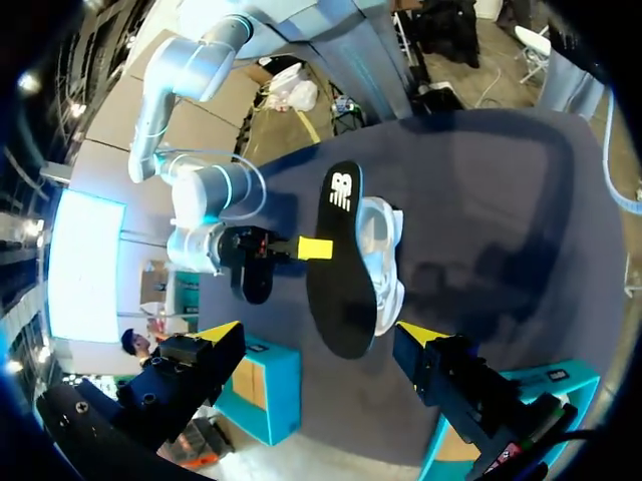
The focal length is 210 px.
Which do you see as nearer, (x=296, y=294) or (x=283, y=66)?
(x=296, y=294)

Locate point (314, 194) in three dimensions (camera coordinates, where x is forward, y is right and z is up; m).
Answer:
(0.608, -0.014, 0.148)

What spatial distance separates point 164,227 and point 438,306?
219.1cm

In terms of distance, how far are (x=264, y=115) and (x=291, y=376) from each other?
2.733 meters

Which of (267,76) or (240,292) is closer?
(240,292)

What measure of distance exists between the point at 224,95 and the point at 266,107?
59.3cm

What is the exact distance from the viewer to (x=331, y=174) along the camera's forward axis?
0.286 metres

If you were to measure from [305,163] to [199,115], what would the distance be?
212.5 centimetres

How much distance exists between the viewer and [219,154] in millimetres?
2133

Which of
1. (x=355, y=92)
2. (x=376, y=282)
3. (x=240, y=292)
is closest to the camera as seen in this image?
(x=240, y=292)

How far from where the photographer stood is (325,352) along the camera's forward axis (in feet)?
1.672

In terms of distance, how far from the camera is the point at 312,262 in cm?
26.9

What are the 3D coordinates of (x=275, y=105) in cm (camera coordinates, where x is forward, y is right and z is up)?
(202.0, -50.6, 160.9)

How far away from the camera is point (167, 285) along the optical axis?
4.646 feet

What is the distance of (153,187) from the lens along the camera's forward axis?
1517 mm

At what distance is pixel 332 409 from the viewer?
1.519 feet

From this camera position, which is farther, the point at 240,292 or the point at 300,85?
the point at 300,85

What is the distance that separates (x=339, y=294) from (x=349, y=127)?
126.3 centimetres

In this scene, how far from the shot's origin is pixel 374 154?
515 mm

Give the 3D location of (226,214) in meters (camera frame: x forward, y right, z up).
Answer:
(0.872, -0.413, 0.136)

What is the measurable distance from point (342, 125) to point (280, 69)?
1661mm

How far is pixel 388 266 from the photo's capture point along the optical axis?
366 mm

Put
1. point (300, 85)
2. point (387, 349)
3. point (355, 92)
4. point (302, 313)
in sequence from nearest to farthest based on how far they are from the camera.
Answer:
1. point (387, 349)
2. point (302, 313)
3. point (355, 92)
4. point (300, 85)
